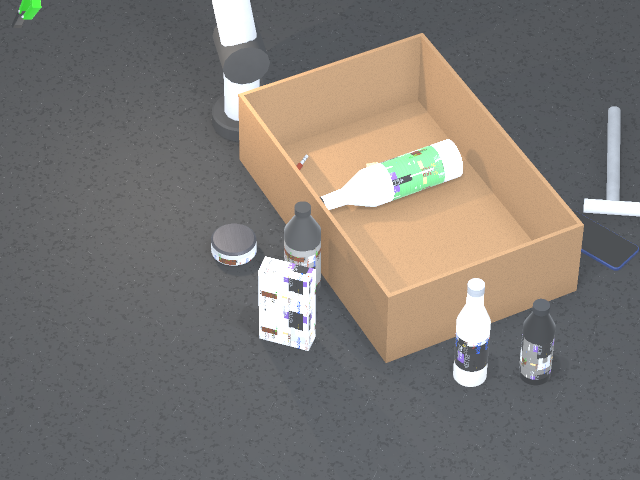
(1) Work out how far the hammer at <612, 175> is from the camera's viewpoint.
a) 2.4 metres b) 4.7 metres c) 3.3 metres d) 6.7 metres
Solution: b)
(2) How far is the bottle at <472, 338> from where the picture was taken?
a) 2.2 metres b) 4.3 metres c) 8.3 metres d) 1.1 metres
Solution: b)
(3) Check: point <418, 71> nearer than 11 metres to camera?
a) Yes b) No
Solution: a)
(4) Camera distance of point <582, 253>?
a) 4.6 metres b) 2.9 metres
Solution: a)
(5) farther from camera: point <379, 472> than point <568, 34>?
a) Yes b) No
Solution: b)
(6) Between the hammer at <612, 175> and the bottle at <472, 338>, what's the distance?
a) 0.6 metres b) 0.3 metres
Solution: a)
